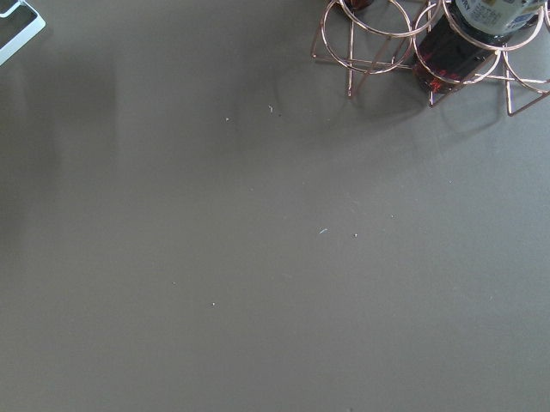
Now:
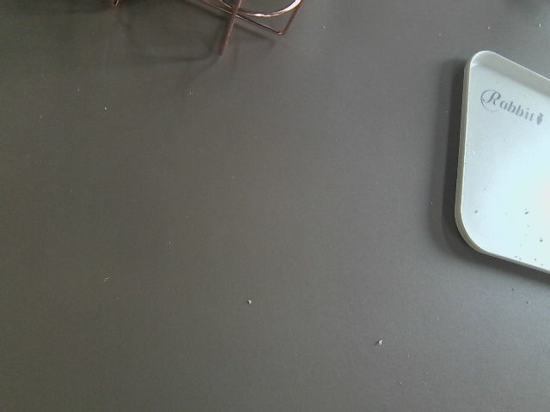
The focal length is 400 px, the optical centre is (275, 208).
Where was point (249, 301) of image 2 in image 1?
out of view
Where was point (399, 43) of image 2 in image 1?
out of view
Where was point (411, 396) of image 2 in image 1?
out of view
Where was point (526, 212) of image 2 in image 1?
out of view
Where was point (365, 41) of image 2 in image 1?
out of view
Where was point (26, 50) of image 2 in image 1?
[392, 157]
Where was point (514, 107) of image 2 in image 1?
out of view
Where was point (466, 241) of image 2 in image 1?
out of view
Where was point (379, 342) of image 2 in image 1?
out of view
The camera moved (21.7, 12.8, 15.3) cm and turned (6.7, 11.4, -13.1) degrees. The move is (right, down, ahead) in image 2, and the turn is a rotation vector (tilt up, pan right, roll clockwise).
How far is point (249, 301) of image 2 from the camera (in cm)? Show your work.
Same point in image 1: out of view, so can't triangulate
Estimated depth ≈ 29.4 cm
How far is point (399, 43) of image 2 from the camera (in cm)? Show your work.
Same point in image 1: out of view, so can't triangulate
Estimated depth ≈ 40.0 cm
